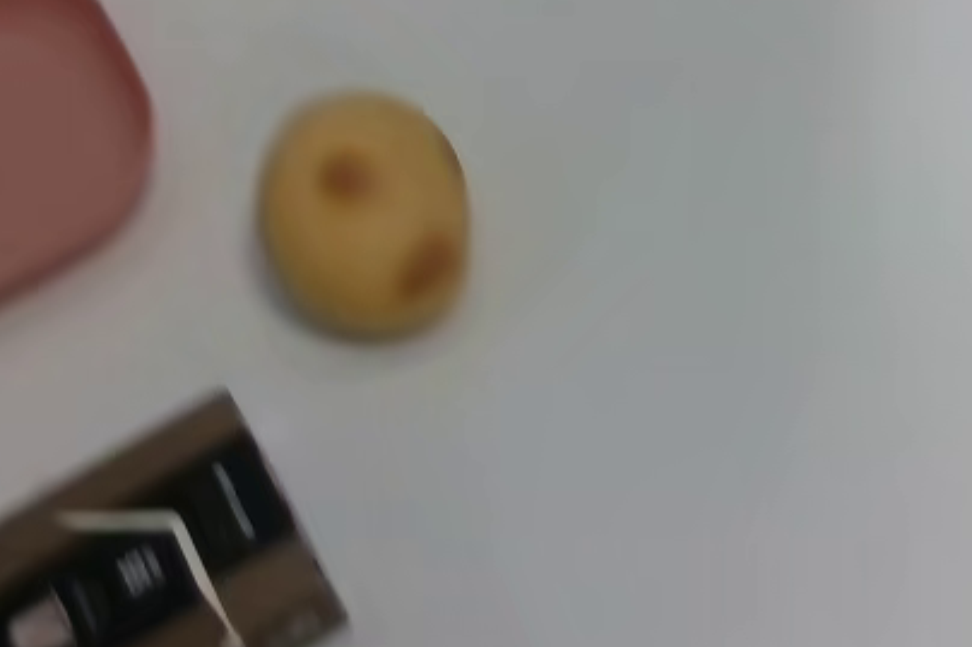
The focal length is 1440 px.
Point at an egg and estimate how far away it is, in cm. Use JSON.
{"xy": [362, 215], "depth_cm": 38.9}
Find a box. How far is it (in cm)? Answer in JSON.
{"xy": [114, 602], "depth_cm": 34.2}
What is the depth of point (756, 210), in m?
0.44
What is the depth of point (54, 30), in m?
0.49
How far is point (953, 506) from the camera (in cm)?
37.7
